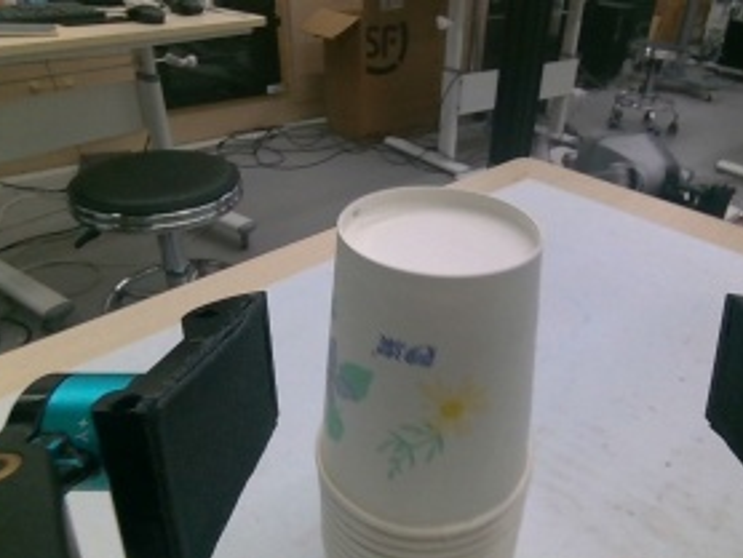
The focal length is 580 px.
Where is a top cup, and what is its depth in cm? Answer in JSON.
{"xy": [426, 415], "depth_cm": 14.6}
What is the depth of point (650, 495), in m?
0.305
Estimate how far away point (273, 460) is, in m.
0.307
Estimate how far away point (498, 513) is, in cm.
17.4
